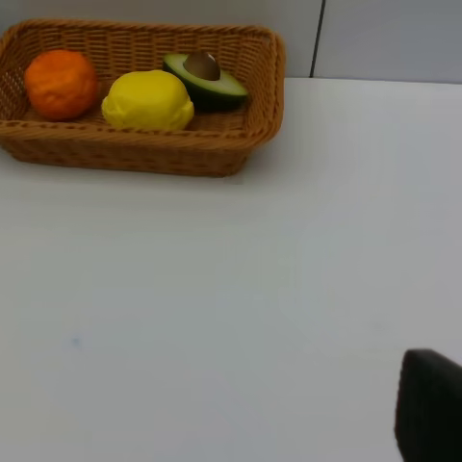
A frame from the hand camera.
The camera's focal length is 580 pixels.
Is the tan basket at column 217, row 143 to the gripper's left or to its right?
right
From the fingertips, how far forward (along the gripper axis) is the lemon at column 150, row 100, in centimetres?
43.8 cm
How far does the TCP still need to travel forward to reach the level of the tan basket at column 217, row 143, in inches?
15.0 in
